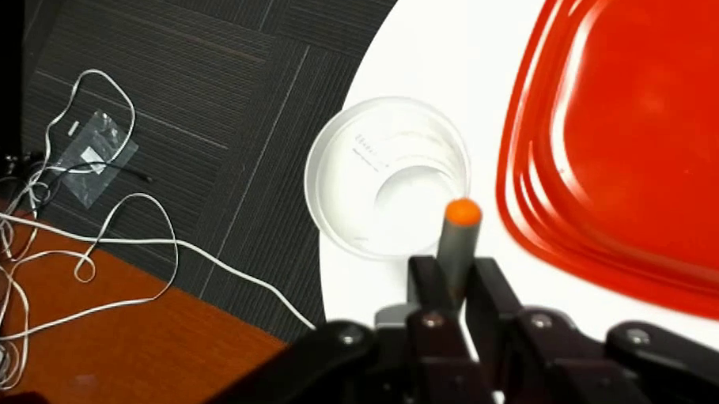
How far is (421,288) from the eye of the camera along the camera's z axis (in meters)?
0.148

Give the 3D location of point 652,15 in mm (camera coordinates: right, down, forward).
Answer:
(186, -118, 379)

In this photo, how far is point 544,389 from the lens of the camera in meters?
0.106

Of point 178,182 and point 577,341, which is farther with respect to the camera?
point 178,182

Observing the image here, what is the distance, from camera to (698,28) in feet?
1.218

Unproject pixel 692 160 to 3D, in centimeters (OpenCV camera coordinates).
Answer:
(20.3, -2.5, 36.1)

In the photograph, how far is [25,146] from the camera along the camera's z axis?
1.470 meters

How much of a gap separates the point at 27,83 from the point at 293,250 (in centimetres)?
88.3

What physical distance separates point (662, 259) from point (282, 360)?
12.57 inches

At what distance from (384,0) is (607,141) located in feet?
3.196

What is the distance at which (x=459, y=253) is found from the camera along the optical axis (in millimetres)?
159

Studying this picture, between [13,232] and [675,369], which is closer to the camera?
[675,369]

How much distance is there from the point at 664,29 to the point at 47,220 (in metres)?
1.420

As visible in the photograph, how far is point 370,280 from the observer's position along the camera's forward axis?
1.391 ft

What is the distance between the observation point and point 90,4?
4.895 feet

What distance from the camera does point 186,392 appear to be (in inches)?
48.54

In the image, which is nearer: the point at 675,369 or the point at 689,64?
the point at 675,369
